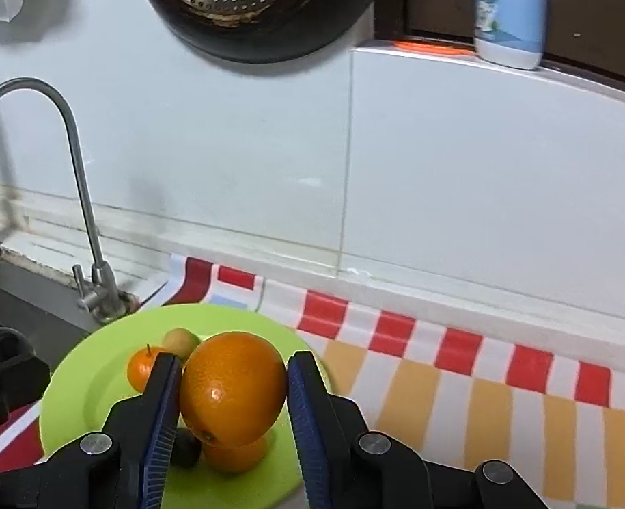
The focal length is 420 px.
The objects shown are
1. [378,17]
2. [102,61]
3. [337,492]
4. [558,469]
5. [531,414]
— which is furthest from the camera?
[102,61]

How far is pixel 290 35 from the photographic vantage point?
0.947 ft

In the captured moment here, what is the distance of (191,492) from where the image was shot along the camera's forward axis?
22.9cm

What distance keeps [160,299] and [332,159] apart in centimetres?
22.6

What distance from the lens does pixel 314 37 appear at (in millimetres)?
291

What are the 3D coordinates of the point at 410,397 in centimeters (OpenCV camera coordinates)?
(8.4, 11.5, 32.6)

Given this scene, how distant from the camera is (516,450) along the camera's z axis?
0.278 meters

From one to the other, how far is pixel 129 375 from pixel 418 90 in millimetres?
313

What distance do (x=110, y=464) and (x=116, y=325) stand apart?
311mm

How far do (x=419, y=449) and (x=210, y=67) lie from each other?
36.0cm

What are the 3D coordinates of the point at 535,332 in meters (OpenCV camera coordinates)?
(0.211, 0.071, 0.349)

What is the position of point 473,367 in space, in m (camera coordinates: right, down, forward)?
(0.150, 0.100, 0.355)

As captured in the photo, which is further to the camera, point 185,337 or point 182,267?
point 182,267

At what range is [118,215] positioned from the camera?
0.468m

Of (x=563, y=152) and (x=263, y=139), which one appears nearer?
(x=563, y=152)

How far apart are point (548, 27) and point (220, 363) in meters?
0.383

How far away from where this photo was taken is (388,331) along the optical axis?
381mm

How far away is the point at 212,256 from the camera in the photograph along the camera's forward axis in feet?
1.413

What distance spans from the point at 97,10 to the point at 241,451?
0.431 m

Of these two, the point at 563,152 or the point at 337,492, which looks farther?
the point at 563,152

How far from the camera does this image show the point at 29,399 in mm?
117

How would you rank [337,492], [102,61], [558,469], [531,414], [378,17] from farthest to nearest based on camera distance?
[102,61] → [378,17] → [531,414] → [558,469] → [337,492]

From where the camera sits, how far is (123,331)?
0.342m
